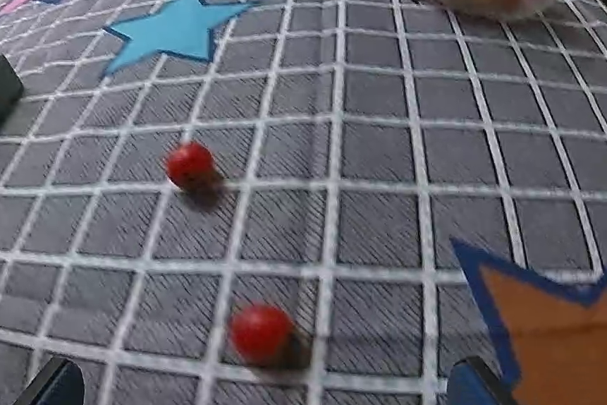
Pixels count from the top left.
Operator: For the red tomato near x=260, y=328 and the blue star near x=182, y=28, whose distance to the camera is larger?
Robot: the blue star
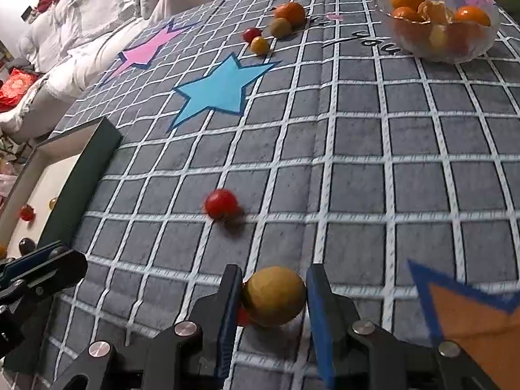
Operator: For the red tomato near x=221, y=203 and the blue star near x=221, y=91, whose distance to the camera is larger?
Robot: the blue star
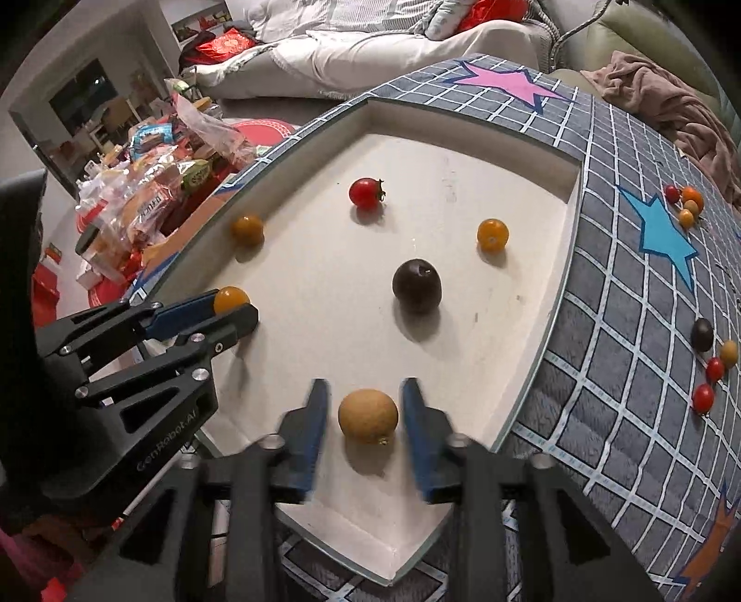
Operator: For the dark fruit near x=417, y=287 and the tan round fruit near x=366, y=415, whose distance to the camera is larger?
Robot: the dark fruit
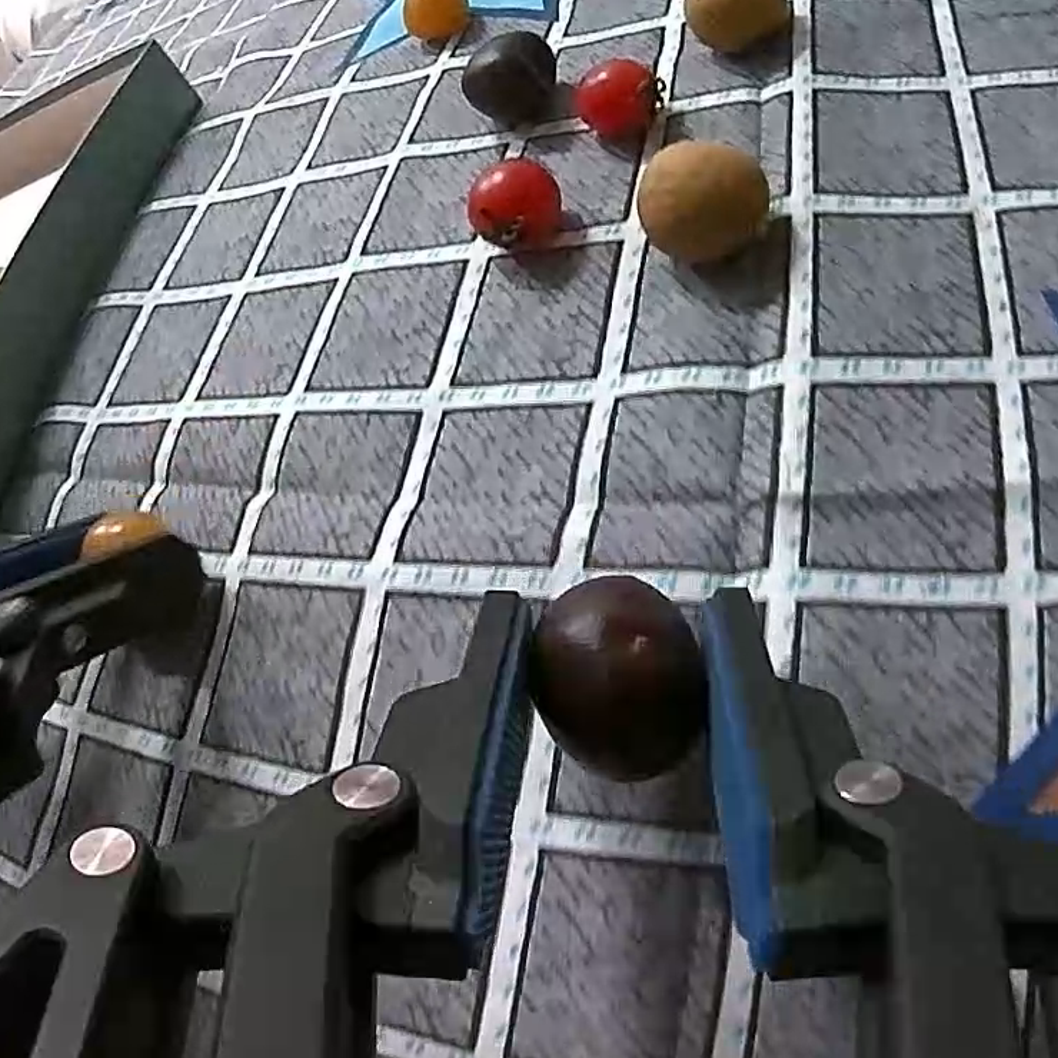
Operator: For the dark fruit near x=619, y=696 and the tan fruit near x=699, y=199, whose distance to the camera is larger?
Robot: the tan fruit
